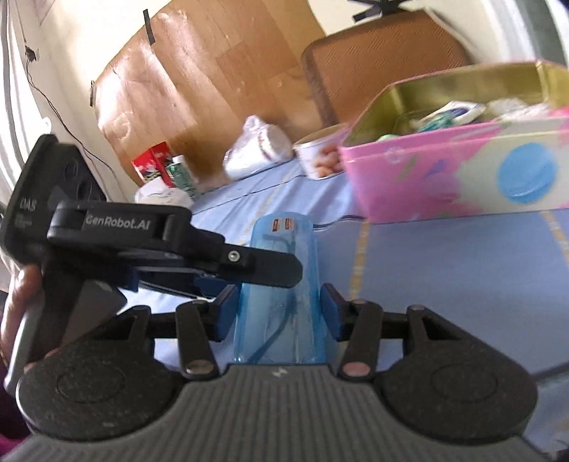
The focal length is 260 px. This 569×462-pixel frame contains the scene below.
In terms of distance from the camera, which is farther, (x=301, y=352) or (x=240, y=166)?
(x=240, y=166)

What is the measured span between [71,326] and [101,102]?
0.946 m

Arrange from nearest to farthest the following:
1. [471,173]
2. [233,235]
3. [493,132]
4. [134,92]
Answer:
[493,132] → [471,173] → [233,235] → [134,92]

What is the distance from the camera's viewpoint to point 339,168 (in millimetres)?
334

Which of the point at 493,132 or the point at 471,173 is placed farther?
the point at 471,173

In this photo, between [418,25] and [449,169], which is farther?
[418,25]

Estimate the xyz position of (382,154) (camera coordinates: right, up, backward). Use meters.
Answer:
(0.066, 0.049, -0.156)

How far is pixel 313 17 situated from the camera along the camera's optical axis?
0.444 m

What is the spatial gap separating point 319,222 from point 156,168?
56.5 centimetres

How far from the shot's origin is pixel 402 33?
1.256 feet

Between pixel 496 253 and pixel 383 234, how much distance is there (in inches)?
3.55

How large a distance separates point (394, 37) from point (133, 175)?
896 millimetres

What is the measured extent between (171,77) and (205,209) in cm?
42.9

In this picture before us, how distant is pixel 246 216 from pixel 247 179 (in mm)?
247

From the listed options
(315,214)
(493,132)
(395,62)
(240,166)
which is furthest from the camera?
(240,166)

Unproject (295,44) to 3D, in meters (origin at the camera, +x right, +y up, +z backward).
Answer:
(0.039, 0.419, -0.494)

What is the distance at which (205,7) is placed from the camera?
0.474m

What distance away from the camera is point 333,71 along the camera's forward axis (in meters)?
0.476

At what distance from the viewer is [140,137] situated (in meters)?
0.752

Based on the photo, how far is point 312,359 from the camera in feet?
0.371

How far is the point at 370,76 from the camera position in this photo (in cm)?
44.8

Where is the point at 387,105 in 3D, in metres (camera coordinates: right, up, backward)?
(0.168, 0.193, -0.352)

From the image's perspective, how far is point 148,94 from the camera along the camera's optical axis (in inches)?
26.06
